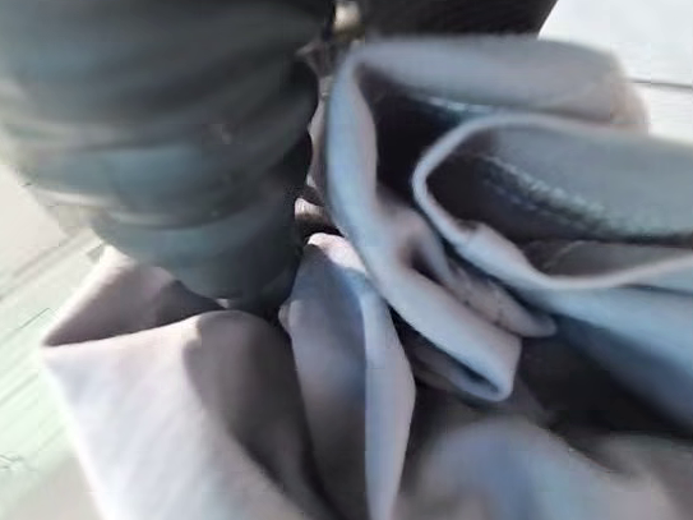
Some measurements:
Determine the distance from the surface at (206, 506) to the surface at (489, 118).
Just about 7.5 cm.
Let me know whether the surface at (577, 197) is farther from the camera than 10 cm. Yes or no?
no
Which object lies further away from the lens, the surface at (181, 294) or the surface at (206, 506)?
Farther: the surface at (181, 294)
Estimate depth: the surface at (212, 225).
Close to 6.7 cm.
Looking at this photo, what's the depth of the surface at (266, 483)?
The camera is 6.2 cm from the surface at (266, 483).
